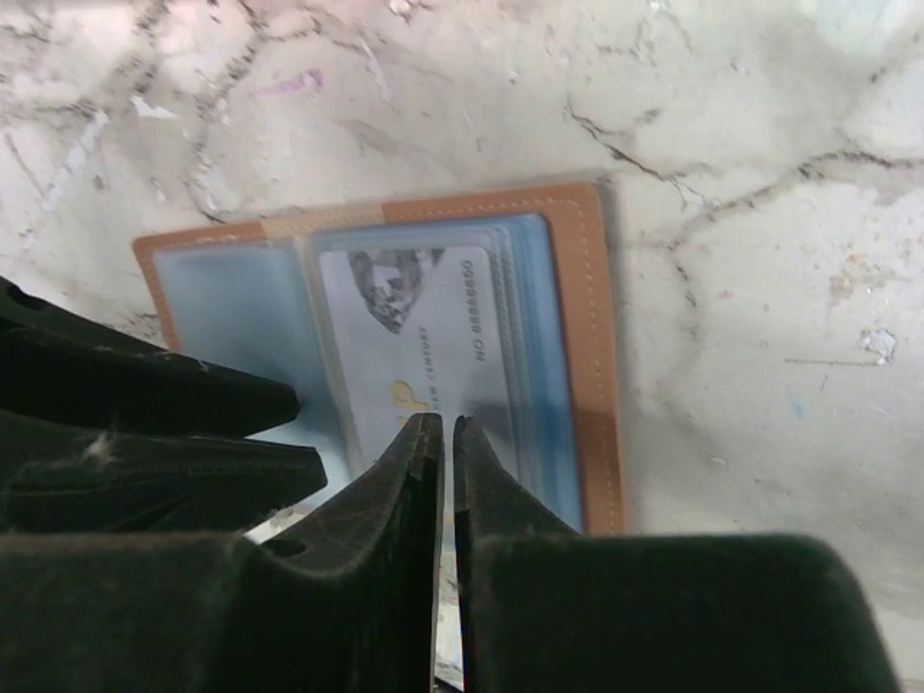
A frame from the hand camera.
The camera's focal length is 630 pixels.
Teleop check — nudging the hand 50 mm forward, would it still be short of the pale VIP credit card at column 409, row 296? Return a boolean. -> false
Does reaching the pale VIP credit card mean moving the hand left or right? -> left
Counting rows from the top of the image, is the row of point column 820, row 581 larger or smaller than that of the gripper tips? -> larger
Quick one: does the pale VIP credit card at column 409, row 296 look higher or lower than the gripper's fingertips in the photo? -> higher
